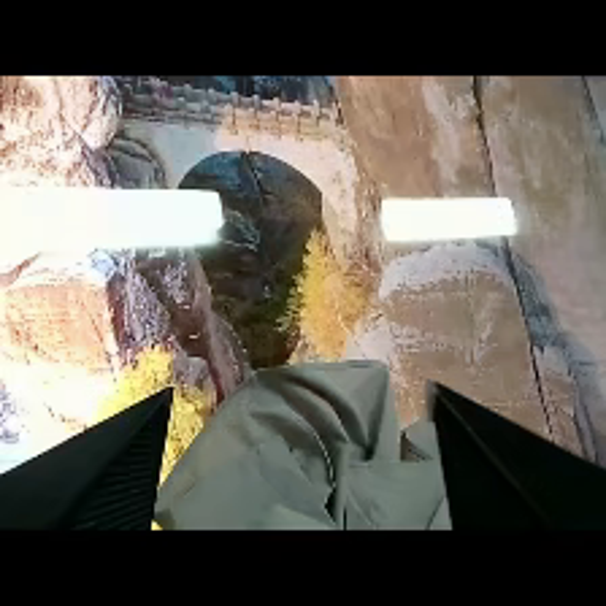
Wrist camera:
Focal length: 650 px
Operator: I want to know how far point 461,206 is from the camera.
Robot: 45.0 cm.
